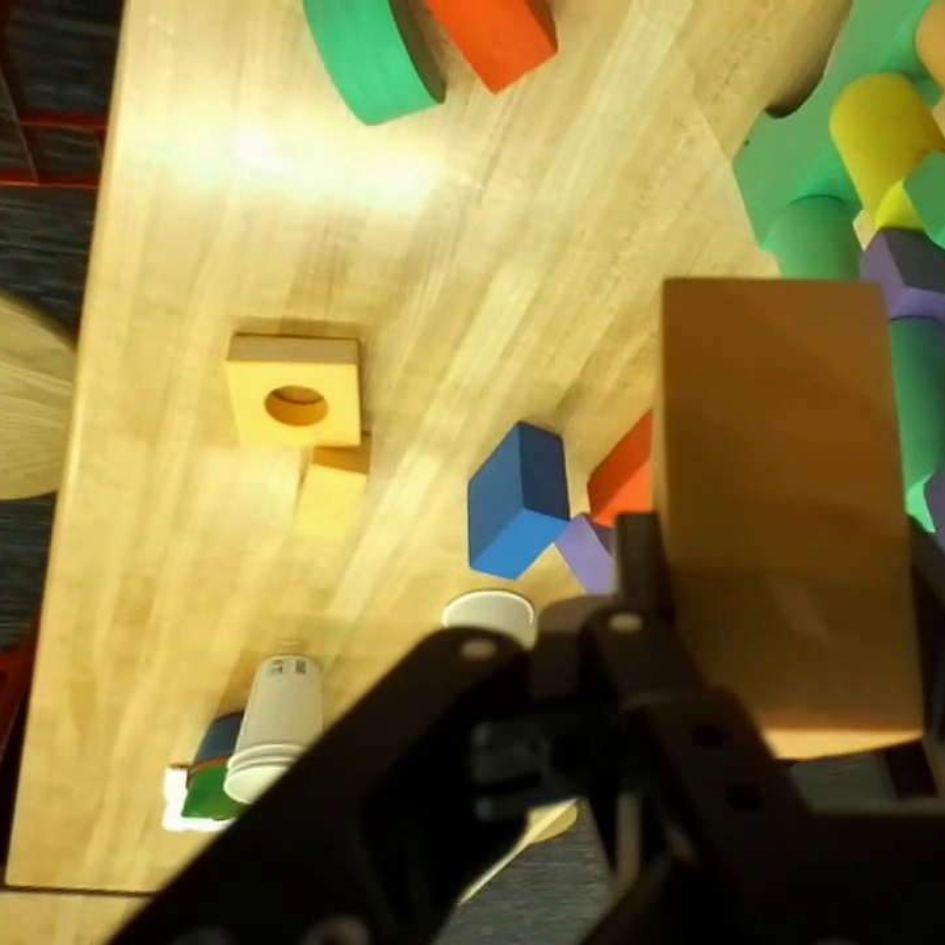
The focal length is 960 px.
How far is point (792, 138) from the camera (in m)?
0.46
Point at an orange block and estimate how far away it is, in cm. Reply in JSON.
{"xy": [775, 433], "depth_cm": 15.5}
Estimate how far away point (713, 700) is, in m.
0.10
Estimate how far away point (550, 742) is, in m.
0.12
